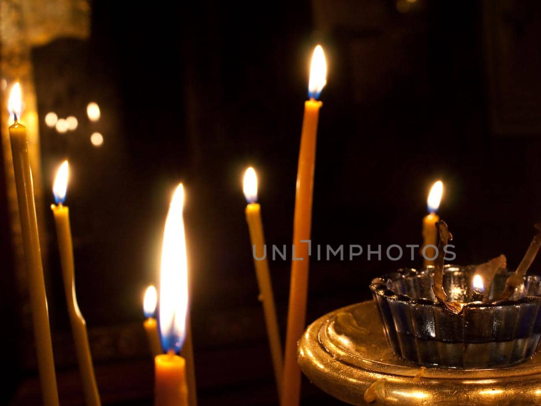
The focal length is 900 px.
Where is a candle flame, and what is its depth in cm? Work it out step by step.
Location: (173, 277)
Endpoints: (172, 349), (179, 184)
Apparent span = sqrt((179 - 172)^2 + (349 - 184)^2) = 165 px
Physical span ≈ 5.6 cm
Depth = focal length * physical span / apparent span = 900 * 5.6 / 165 = 30.5 cm
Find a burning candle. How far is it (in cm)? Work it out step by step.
Location: (262, 272)
Endpoints: (247, 169), (281, 393)
Apparent span = sqrt((281 - 247)^2 + (393 - 169)^2) = 227 px
Physical span ≈ 11.9 cm
Depth = focal length * physical span / apparent span = 900 * 11.9 / 227 = 47.2 cm
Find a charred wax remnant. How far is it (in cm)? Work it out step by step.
Location: (440, 261)
Endpoints: (439, 300), (444, 221)
Apparent span = sqrt((444 - 439)^2 + (300 - 221)^2) = 79 px
Physical span ≈ 3.5 cm
Depth = focal length * physical span / apparent span = 900 * 3.5 / 79 = 39.9 cm
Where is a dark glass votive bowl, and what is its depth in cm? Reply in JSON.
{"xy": [465, 327], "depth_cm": 37.6}
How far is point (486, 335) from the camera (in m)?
0.377
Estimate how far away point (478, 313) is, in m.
0.374
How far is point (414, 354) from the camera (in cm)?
39.3
